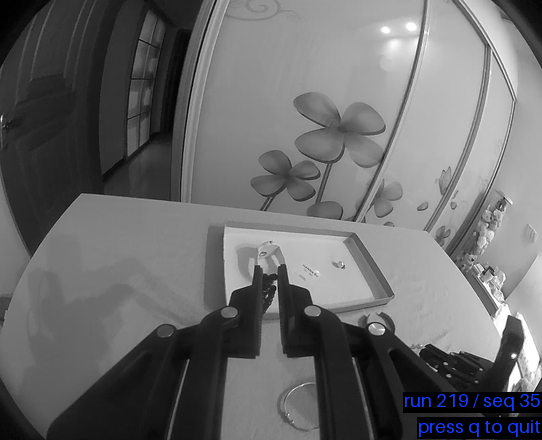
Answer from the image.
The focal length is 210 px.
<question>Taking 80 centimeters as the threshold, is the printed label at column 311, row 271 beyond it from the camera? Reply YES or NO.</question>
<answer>NO</answer>
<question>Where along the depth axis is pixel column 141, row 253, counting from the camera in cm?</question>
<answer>Roughly 29.2 centimeters</answer>
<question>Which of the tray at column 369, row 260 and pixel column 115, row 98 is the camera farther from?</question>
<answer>Pixel column 115, row 98</answer>
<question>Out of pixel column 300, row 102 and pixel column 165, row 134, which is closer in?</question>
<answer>Pixel column 300, row 102</answer>
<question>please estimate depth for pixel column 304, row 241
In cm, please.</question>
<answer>Roughly 42.6 centimeters</answer>
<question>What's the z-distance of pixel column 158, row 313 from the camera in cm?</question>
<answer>Roughly 22.3 centimeters</answer>
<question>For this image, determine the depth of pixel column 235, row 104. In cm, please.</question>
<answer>Roughly 61.0 centimeters</answer>
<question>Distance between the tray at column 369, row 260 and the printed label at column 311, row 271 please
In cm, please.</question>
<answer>Roughly 14.0 centimeters</answer>
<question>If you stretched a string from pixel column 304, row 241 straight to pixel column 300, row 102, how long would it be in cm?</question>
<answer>Roughly 50.5 centimeters</answer>
